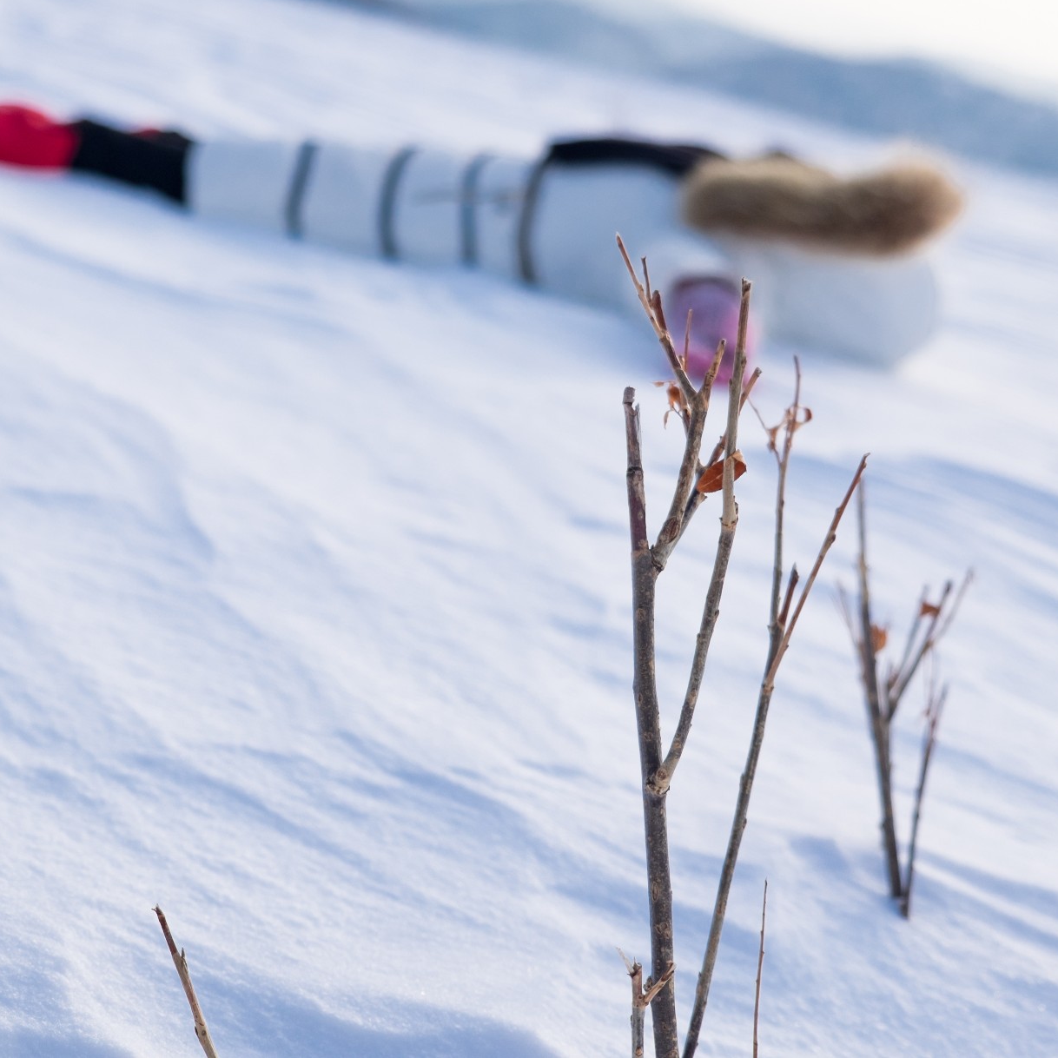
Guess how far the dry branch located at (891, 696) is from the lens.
About 84.2 cm.
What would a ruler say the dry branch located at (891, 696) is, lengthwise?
It's 26.4 cm long.
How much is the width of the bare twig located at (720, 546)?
I'd say 0.6 cm.
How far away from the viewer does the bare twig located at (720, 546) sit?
Its depth is about 49.9 cm.
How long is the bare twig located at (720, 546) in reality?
My estimate is 21.1 cm.
